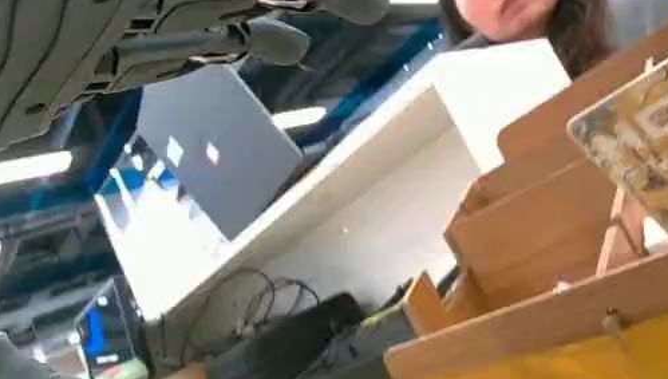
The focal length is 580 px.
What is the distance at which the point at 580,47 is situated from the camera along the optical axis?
2.249 feet

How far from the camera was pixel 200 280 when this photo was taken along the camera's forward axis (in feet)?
3.266

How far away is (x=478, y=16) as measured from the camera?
0.789 m

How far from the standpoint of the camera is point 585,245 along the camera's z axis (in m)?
0.228

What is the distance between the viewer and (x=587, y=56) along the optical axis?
678 millimetres

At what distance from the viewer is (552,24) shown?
743 mm

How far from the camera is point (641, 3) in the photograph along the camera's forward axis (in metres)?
0.610

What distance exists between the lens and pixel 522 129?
28.5 centimetres
